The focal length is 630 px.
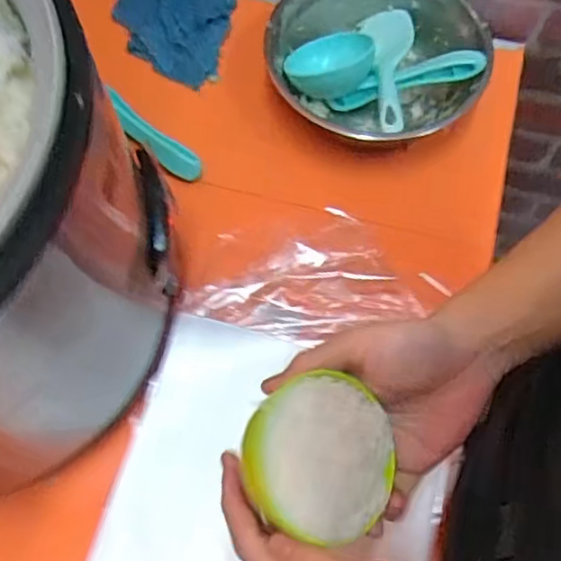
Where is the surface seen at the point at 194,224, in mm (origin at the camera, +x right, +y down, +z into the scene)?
(-88, -58, 656)

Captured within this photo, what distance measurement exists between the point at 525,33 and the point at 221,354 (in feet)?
1.778

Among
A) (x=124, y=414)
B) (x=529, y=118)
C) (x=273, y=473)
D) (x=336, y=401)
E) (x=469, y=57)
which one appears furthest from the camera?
(x=529, y=118)

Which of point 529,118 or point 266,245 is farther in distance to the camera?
point 529,118

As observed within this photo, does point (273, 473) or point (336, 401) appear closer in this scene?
point (273, 473)

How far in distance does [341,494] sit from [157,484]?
30.4 centimetres

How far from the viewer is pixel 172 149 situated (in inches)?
26.82

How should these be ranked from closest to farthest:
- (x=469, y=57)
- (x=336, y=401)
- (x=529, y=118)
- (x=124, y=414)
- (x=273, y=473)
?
(x=273, y=473) → (x=336, y=401) → (x=124, y=414) → (x=469, y=57) → (x=529, y=118)

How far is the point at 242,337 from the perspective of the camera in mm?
613

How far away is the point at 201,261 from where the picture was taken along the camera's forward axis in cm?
64.5

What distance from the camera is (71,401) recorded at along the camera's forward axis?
1.718 ft

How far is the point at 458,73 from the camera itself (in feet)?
2.161

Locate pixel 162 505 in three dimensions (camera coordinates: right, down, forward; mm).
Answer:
(-108, 207, 581)

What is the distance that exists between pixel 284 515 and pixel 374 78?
1.679 ft

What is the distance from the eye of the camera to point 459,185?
679 mm

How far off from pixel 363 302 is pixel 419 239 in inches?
3.70

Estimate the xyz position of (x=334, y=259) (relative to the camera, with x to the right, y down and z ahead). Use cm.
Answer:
(5.5, -2.1, 64.4)

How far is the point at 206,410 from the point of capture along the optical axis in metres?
0.609

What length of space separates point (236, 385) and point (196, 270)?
123 millimetres

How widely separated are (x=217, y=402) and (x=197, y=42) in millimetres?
423

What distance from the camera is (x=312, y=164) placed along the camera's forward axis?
69.9 cm

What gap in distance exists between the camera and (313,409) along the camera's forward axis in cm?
33.8

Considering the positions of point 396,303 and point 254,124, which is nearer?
point 396,303
